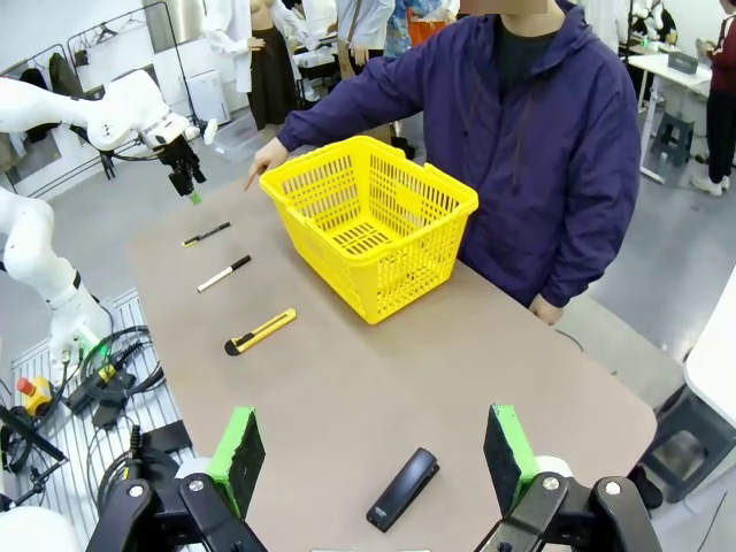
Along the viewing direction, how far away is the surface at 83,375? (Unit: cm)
around 82.6 cm

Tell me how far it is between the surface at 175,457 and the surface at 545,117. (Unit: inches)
around 35.1 in

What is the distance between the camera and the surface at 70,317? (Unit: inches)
around 33.4 in

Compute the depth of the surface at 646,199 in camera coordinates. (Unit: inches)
around 97.5 in

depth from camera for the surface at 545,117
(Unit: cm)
around 57.2 cm

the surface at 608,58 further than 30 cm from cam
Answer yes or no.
yes

